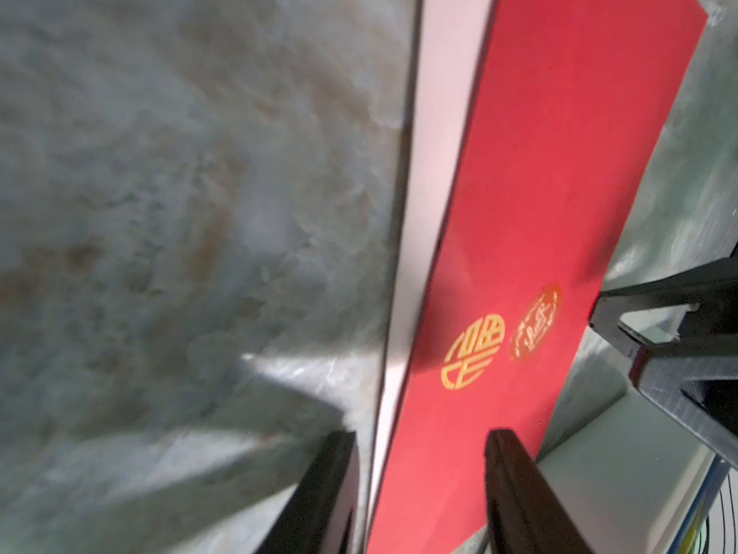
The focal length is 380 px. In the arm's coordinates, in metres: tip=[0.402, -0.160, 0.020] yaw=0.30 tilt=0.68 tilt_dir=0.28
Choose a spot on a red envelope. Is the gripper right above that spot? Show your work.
Red envelope: pixel (597, 25)
Going straight down, the gripper lands at: (389, 405)
Gap right in the picture ≈ 0.068 m
Gap up in the picture ≈ 0.088 m
Picture right, in the arm's axes = (cos(yaw), sin(yaw)) = (cos(0.30), sin(0.30)) = (0.955, 0.296)
Picture up, in the arm's axes = (-sin(yaw), cos(yaw)) = (-0.296, 0.955)
Move = gap right · picture right + gap up · picture up = 0.068 · (0.955, 0.296) + 0.088 · (-0.296, 0.955) = (0.039, 0.104) m
Target = tip + move = (0.402, -0.160) + (0.039, 0.104) = (0.441, -0.056) m
Length of the move = √(0.039² + 0.104²) = 0.111 m
Lined up (within 0.02 m)? 0.111 ≥ 0.02, so no
